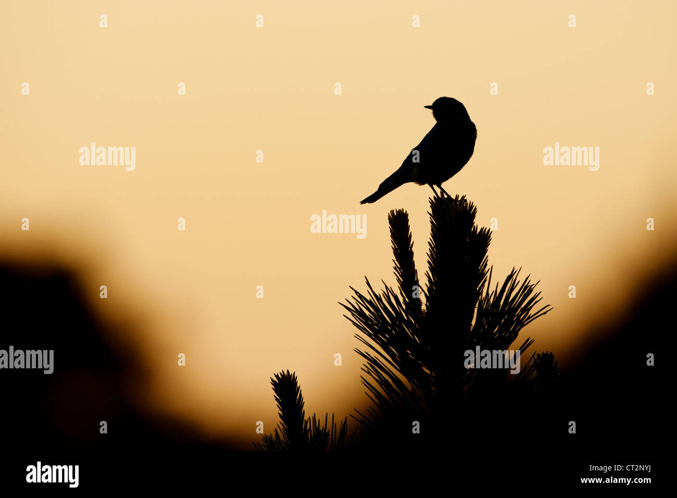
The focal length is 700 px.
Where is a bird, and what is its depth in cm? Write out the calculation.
Position in the image: (436, 151)
Endpoints: (370, 202), (468, 114)
Size in pixels = √((468 - 370)² + (202 - 114)²) = 132 px
Physical size ≈ 12.5 cm
Distance = focal length × physical size / size in pixels = 700 × 12.5 / 132 = 66.3 cm
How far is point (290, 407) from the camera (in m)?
0.326
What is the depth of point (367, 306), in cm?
33.6
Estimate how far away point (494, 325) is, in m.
0.329
